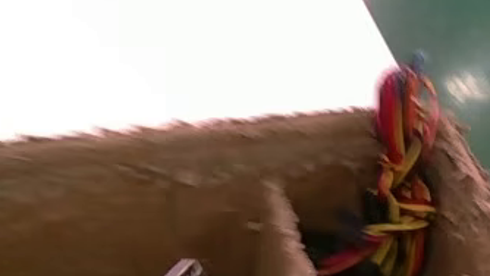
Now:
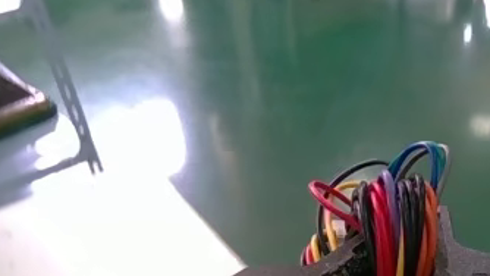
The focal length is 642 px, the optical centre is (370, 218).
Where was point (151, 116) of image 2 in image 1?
out of view
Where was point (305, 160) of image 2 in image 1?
[441, 21]
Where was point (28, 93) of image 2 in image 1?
out of view
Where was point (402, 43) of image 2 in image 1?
out of view
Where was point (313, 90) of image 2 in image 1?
out of view
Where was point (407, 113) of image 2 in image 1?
out of view
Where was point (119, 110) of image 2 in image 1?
out of view
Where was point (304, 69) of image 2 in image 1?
out of view
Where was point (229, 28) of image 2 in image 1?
out of view
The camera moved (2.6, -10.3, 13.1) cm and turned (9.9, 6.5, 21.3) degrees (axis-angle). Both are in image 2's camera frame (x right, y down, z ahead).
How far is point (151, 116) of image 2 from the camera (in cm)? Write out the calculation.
In image 1: out of view, so can't triangulate
Depth ≈ 245.5 cm
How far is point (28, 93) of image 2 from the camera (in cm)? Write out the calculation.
In image 1: out of view, so can't triangulate
Depth ≈ 164.4 cm
